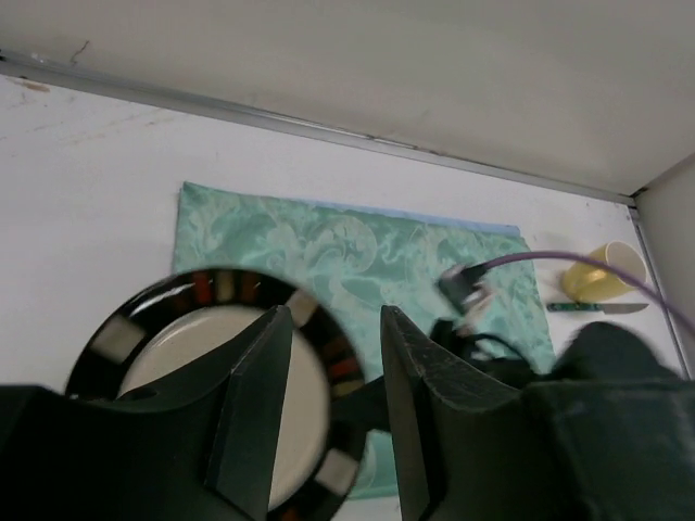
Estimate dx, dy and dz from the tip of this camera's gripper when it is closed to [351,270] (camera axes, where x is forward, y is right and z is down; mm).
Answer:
(436, 7, -10)

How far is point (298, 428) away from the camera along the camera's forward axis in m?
0.340

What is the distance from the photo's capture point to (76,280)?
0.474 metres

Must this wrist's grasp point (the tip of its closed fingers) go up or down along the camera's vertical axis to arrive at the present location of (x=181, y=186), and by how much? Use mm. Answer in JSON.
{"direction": "up", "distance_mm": 123}

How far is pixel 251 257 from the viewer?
548 mm

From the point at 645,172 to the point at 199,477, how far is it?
1.008 m

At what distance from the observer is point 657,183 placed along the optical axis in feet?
2.842

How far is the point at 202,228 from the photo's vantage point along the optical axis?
54.3cm

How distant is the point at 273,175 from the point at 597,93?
513mm

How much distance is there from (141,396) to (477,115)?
2.327 ft

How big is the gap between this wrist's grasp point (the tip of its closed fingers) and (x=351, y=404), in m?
0.218

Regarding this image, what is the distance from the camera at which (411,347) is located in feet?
0.330

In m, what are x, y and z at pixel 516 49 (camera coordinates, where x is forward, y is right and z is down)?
(0.575, 0.226, -0.297)

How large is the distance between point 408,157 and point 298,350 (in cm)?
46.5

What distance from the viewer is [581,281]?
0.667 m

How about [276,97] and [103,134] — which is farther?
[276,97]

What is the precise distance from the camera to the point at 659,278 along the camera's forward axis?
83.2cm

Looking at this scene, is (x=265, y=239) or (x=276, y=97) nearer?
(x=265, y=239)

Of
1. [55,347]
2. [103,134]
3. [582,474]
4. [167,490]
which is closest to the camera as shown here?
[582,474]

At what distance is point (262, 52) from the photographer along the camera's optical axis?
0.568 metres

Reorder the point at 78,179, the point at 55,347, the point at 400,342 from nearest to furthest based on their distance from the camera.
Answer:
the point at 400,342, the point at 55,347, the point at 78,179

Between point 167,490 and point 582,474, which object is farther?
point 167,490

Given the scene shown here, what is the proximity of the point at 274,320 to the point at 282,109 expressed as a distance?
0.599m

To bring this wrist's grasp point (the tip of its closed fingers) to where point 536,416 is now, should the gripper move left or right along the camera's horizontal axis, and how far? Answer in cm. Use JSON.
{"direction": "right", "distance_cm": 2.2}

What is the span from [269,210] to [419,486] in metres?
0.537

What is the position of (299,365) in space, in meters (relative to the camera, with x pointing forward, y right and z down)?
(0.354, -0.043, 0.082)

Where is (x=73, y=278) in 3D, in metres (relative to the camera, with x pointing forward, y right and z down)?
(0.473, -0.312, 0.013)
